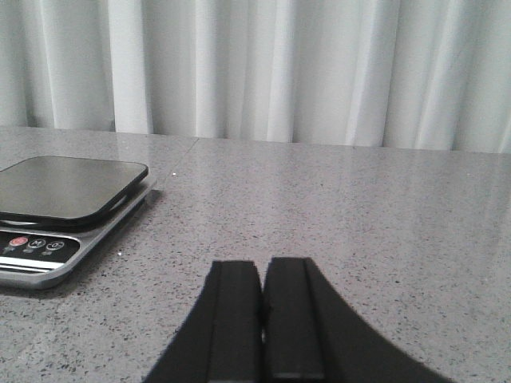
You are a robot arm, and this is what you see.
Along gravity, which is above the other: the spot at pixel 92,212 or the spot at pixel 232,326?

the spot at pixel 232,326

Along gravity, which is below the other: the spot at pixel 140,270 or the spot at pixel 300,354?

the spot at pixel 140,270

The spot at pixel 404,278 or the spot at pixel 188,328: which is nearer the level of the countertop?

the spot at pixel 404,278

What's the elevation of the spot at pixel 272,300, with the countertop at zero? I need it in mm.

119 millimetres

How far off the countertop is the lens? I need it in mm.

175 millimetres

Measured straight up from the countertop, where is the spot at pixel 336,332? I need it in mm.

124 millimetres

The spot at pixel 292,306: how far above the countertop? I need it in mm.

120 millimetres

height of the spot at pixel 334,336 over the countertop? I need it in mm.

124 millimetres

